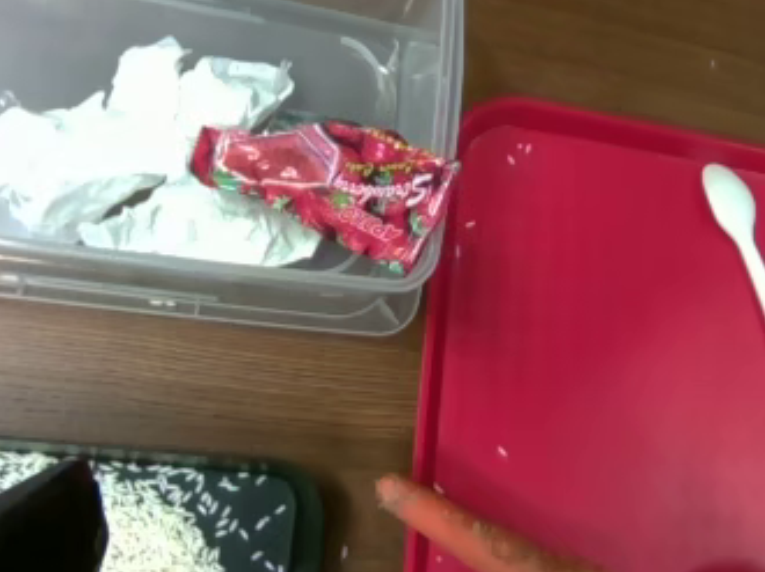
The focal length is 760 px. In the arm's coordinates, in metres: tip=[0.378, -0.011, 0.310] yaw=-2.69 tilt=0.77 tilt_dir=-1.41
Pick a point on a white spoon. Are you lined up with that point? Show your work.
White spoon: pixel (733, 204)
Going straight down, the gripper lands at: (308, 454)
Gap right in the image ≈ 0.262 m
Gap up in the image ≈ 0.159 m
Image right, in the arm's axes = (cos(yaw), sin(yaw)) = (cos(-2.69), sin(-2.69)) = (-0.900, -0.436)
Image up, in the arm's axes = (-sin(yaw), cos(yaw)) = (0.436, -0.900)
Move = gap right × image right + gap up × image up = 0.262 × (-0.900, -0.436) + 0.159 × (0.436, -0.900) = (-0.166, -0.257) m
New position = tip + move = (0.378, -0.011) + (-0.166, -0.257) = (0.212, -0.268) m
Distance to move = √((-0.166)² + (-0.257)²) = 0.306 m
Lined up (within 0.02 m)? 0.306 ≥ 0.02, so no
